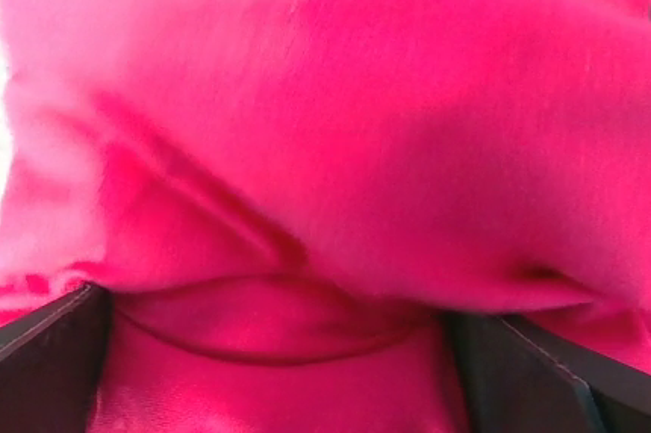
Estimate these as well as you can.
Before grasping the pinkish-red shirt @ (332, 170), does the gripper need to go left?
no
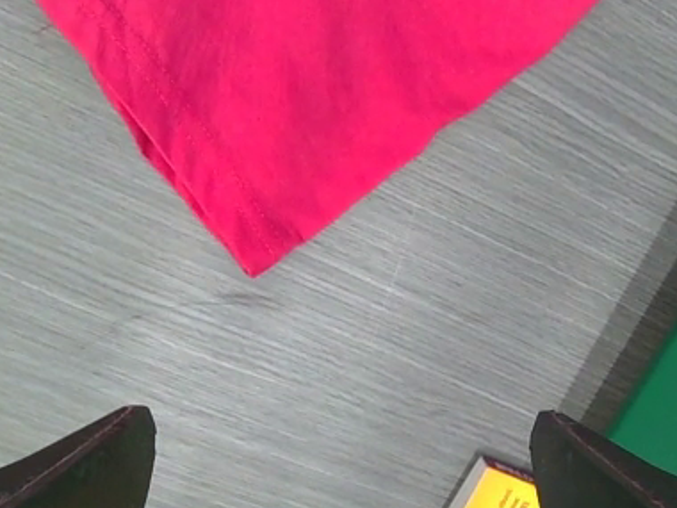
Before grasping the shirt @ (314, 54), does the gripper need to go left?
yes
